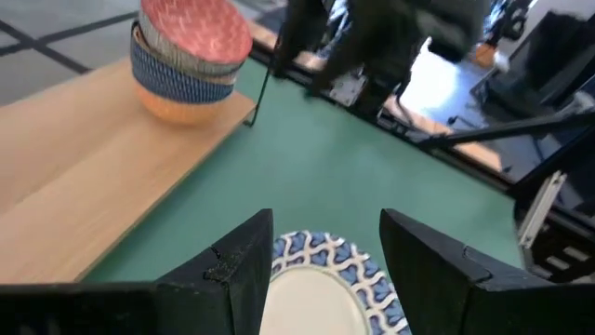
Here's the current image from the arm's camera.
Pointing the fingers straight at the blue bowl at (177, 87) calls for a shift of 0.147 meters to the left and 0.029 meters up.
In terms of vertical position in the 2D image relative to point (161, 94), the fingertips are further down.
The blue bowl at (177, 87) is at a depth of 0.332 meters.
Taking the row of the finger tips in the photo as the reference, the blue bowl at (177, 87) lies above it.
